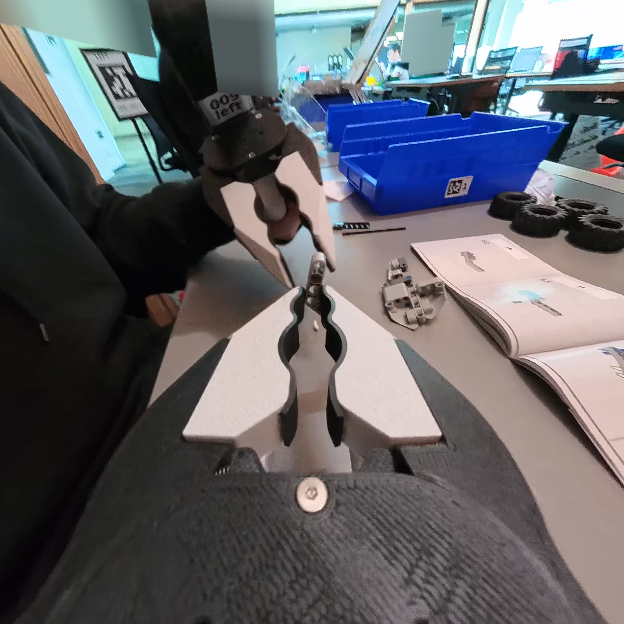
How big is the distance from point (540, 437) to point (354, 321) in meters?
0.16

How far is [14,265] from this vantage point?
7.06 inches

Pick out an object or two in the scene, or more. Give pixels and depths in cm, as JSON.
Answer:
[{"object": "grey beam assembly", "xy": [314, 287], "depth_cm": 13.7}, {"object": "table", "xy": [473, 388], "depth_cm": 19.3}]

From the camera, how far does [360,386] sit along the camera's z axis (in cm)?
7.6

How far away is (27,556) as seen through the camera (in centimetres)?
14.0

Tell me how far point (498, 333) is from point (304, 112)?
884 millimetres

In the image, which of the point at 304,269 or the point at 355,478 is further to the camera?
the point at 304,269

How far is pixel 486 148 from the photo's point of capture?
38.6cm

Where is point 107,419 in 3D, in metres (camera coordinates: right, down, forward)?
(-0.156, 0.082, 0.200)

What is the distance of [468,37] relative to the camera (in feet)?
11.56

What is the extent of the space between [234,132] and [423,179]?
1.006 feet

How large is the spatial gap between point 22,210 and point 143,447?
0.784 feet

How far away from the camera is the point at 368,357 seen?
0.09m

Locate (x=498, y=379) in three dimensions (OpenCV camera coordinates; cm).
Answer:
(14.0, 5.1, 19.7)

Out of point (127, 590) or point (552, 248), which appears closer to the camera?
point (127, 590)

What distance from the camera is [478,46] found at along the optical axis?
135.70 inches

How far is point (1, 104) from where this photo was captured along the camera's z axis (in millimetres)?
235

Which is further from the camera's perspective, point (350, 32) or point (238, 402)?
point (350, 32)
